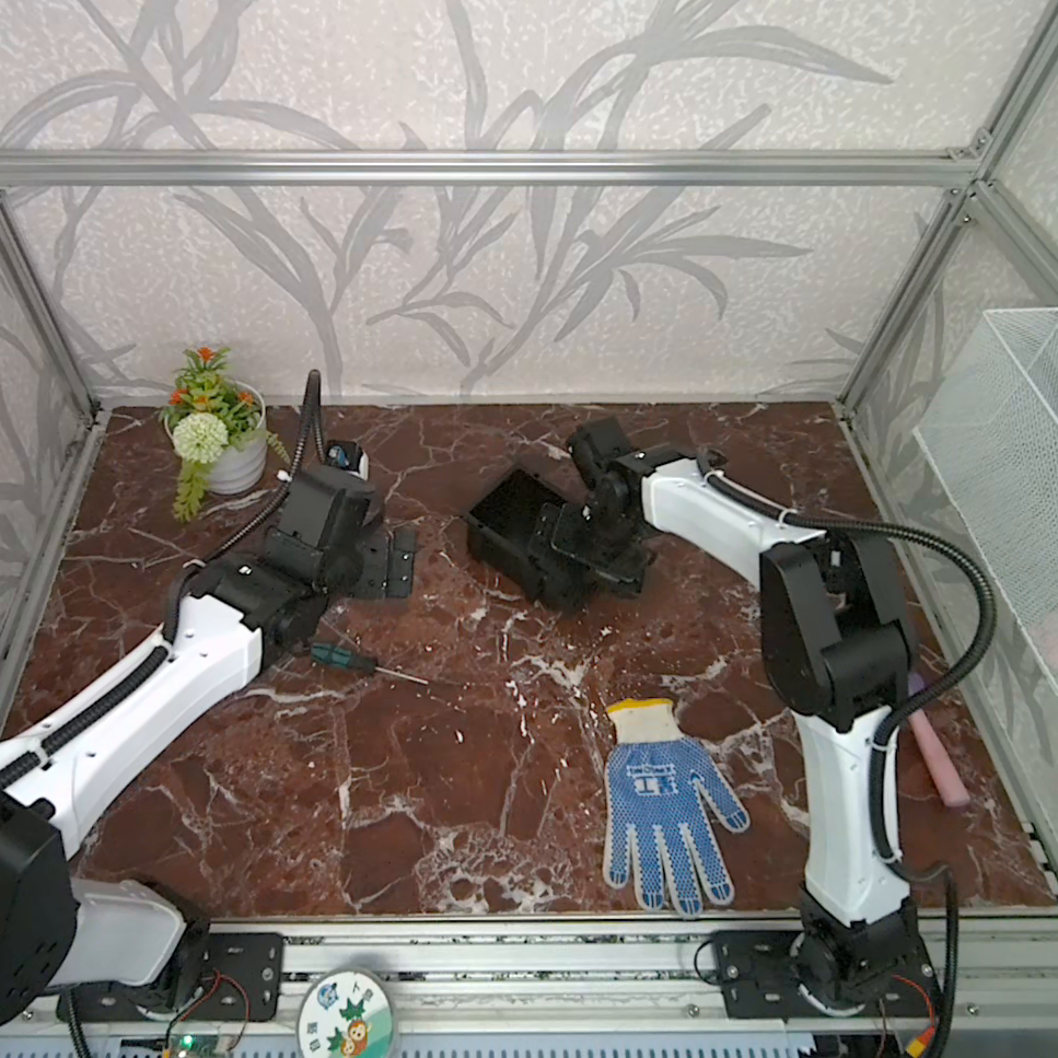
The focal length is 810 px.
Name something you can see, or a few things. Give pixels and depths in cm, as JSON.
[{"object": "green handled screwdriver", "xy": [335, 653], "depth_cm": 94.3}, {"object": "blue dotted work glove", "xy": [662, 787], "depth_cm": 86.3}]
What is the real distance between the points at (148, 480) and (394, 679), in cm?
47.2
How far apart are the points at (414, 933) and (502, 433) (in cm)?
66.8
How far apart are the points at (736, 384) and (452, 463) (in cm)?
48.1
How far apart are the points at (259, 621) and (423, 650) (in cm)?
44.3
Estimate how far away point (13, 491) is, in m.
1.092
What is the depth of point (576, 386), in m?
1.269
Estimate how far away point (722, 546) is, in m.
0.669
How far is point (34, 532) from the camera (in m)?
1.140
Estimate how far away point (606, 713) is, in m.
0.921
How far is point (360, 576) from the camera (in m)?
0.754
